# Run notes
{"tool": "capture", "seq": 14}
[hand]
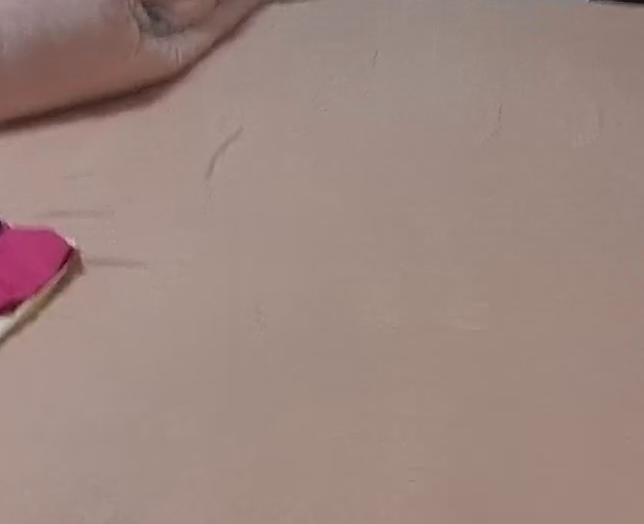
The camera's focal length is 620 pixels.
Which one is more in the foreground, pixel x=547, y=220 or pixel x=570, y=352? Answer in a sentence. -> The nearer to the camera, of pixel x=547, y=220 and pixel x=570, y=352, is pixel x=570, y=352.
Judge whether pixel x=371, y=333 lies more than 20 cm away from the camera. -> yes
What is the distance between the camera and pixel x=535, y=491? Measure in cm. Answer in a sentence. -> Looking through the camera, pixel x=535, y=491 is about 34.8 cm away.
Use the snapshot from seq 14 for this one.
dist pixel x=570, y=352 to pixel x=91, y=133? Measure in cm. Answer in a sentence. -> Between pixel x=570, y=352 and pixel x=91, y=133, the distance is 80.3 cm.
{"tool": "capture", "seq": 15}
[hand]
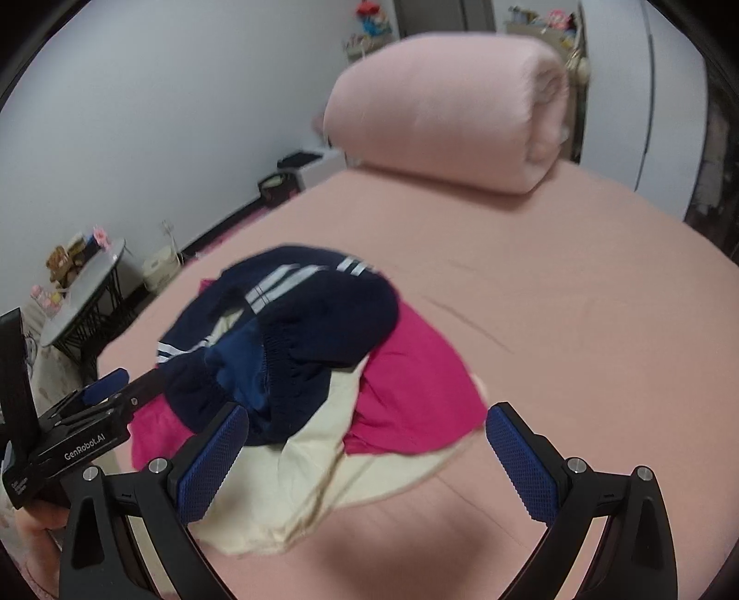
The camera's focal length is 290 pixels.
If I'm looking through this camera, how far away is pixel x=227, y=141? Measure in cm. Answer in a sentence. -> Looking through the camera, pixel x=227, y=141 is about 123.8 cm away.
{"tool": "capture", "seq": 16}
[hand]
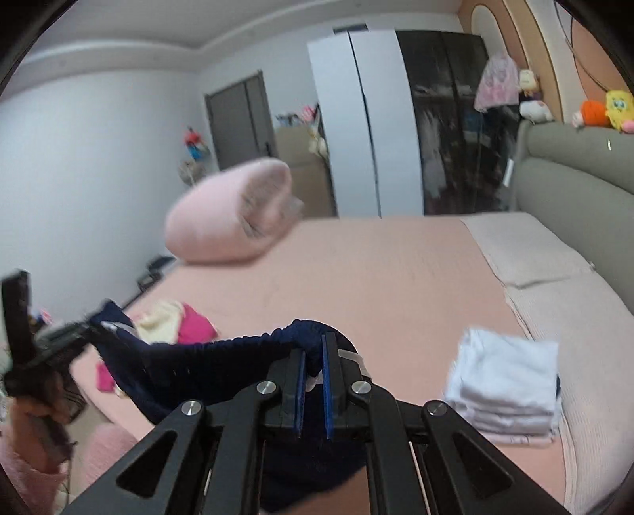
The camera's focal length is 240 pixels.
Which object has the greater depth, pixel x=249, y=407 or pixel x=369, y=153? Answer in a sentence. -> Of pixel x=249, y=407 and pixel x=369, y=153, the one sitting further away is pixel x=369, y=153.
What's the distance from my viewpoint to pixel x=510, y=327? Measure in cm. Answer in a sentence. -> Measured from the camera, pixel x=510, y=327 is 46.5 cm away.
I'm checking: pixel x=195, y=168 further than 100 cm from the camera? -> yes
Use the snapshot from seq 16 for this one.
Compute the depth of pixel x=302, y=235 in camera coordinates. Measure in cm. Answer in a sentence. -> The range from the camera to pixel x=302, y=235 is 115.2 cm.
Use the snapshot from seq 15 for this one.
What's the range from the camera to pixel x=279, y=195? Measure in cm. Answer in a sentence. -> The estimated depth of pixel x=279, y=195 from the camera is 147.6 cm.
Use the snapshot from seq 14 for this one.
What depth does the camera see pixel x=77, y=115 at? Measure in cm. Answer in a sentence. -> Pixel x=77, y=115 appears at a camera distance of 104.7 cm.
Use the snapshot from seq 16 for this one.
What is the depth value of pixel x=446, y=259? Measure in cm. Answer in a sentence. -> Looking through the camera, pixel x=446, y=259 is about 78.9 cm away.
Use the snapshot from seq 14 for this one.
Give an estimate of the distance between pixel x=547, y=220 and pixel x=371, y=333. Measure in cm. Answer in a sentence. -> Taking depth into account, pixel x=547, y=220 and pixel x=371, y=333 are 21.7 cm apart.
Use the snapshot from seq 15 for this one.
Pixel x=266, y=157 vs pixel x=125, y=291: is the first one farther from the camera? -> yes
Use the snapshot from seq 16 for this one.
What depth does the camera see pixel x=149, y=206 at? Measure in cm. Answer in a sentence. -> The distance from the camera to pixel x=149, y=206 comes out to 204.4 cm.
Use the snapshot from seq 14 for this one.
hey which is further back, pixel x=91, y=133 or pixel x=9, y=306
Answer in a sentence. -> Of pixel x=91, y=133 and pixel x=9, y=306, the more remote from the camera is pixel x=91, y=133.
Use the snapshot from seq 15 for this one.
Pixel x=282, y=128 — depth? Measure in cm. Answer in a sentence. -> The depth at pixel x=282, y=128 is 144.7 cm.
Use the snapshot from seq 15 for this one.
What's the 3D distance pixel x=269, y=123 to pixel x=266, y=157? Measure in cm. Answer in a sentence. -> distance from pixel x=269, y=123 to pixel x=266, y=157 is roughly 22.3 cm
